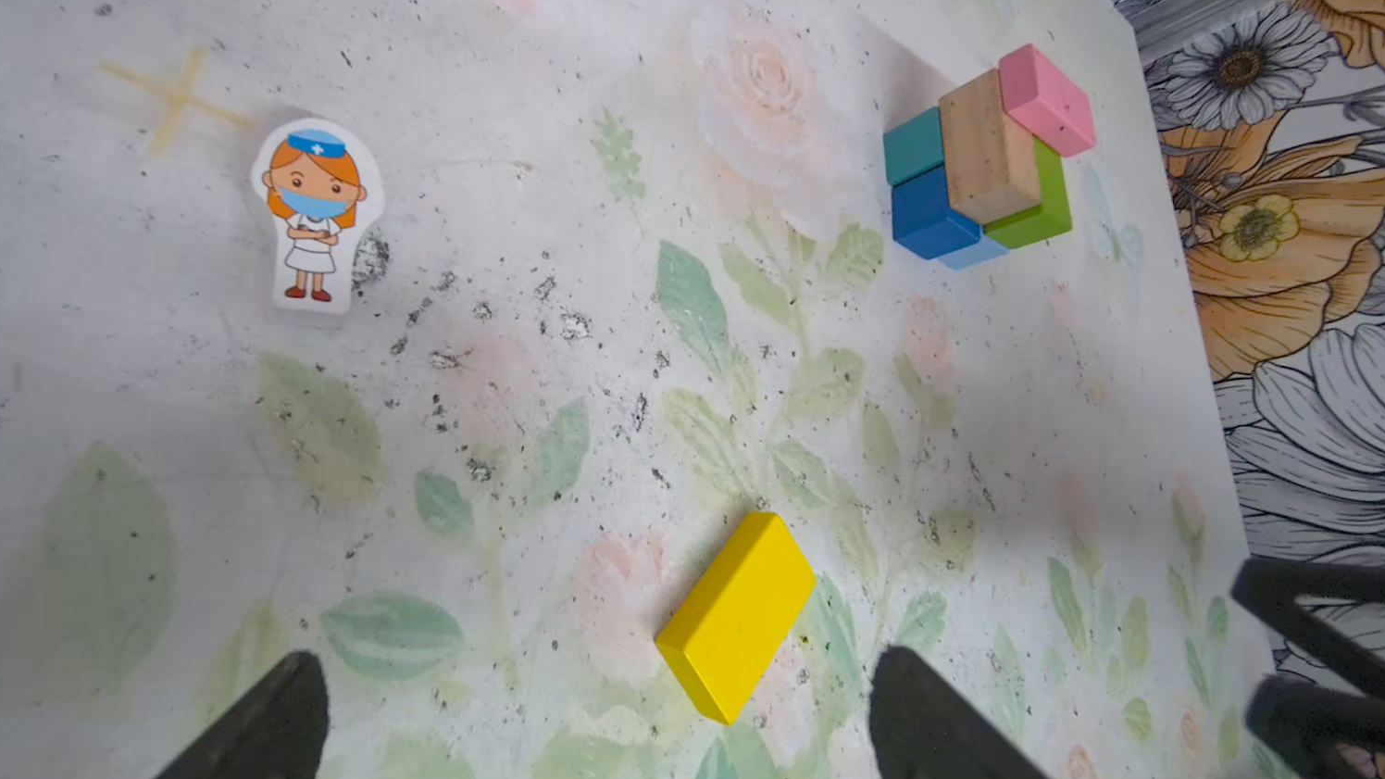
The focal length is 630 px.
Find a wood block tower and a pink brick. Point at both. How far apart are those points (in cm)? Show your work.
Wood block tower: at (987, 155), depth ≈ 29.7 cm
Pink brick: at (1045, 96), depth ≈ 28.8 cm
Gap in the image plane ≈ 3.1 cm
Depth gap = 29.7 - 28.8 = 0.9 cm
Straight-line distance = √(gap in the image plane² + depth gap²) = √(3.1² + 0.9²) = 3.2 cm
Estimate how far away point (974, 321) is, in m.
0.36
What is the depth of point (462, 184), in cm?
20.3
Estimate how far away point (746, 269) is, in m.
0.27
